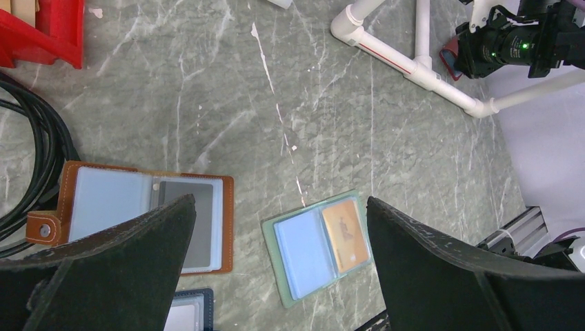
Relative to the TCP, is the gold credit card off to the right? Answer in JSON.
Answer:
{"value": true}
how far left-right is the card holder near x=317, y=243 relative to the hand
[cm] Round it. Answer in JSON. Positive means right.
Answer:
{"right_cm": 4}
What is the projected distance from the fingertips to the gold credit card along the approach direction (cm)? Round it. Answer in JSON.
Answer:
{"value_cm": 12}
